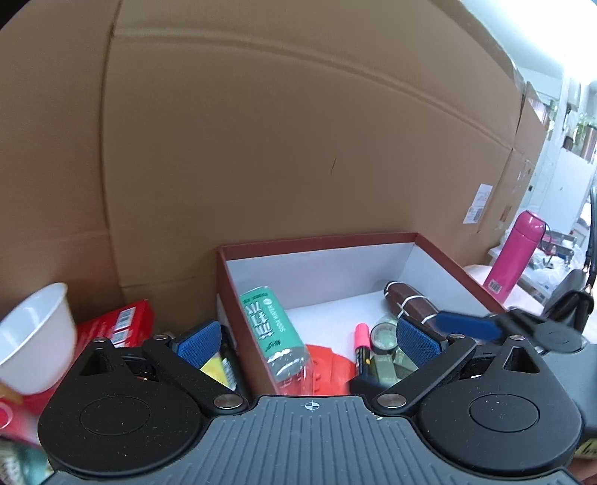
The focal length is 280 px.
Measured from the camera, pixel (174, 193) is twenty-one centimetres away.
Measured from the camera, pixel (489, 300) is twenty-nine centimetres away.
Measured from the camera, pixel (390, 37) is twenty-one centimetres away.
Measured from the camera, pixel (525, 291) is fifty-six centimetres away.
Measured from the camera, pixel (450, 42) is twenty-five centimetres away.
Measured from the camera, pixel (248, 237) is twenty-seven centimetres away.
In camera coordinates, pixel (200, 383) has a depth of seven centimetres.
